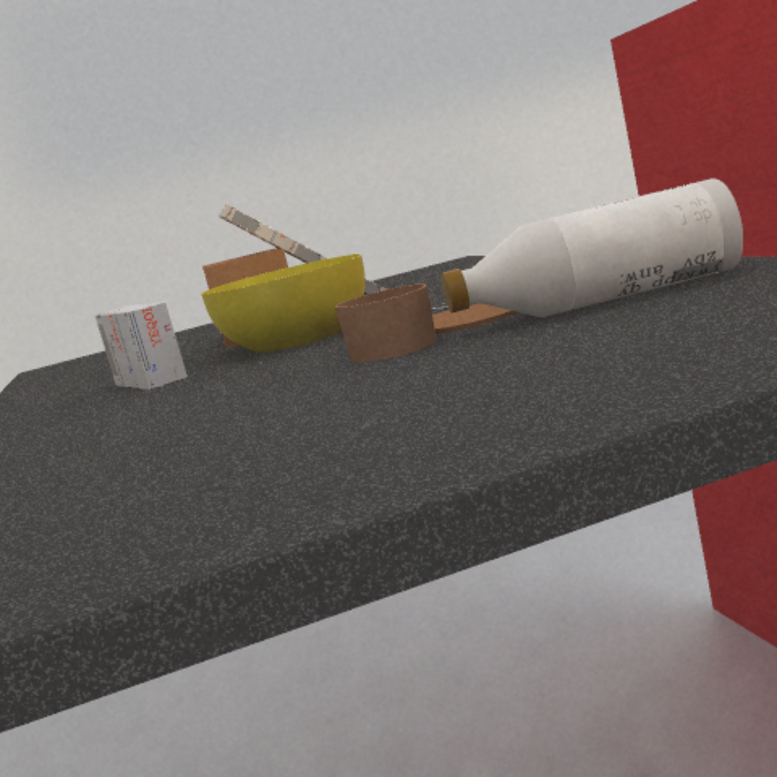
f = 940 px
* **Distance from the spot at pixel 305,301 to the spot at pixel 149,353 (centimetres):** 13.9
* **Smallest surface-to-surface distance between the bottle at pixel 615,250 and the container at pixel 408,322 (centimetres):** 1.1
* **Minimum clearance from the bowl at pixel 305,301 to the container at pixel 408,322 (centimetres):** 9.8
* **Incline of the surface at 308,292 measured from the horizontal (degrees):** 82
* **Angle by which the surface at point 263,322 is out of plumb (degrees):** 25
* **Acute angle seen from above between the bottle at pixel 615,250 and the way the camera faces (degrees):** 87
